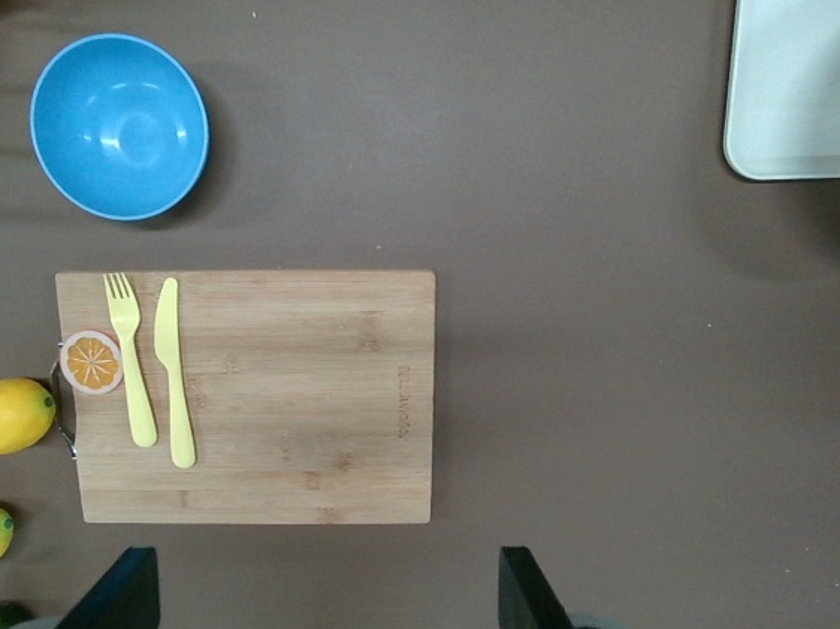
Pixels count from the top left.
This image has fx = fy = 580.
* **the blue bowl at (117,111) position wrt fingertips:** left: 19.2 cm; up: 22.1 cm; forward: 32.3 cm
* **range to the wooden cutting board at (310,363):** 51.3 cm
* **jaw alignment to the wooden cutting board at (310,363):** left: 4.0 cm; up: 1.1 cm
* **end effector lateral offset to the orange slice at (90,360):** left: 23.4 cm
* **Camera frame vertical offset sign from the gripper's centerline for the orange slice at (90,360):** up
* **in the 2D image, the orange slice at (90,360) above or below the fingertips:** above
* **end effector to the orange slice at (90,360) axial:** 34.7 cm
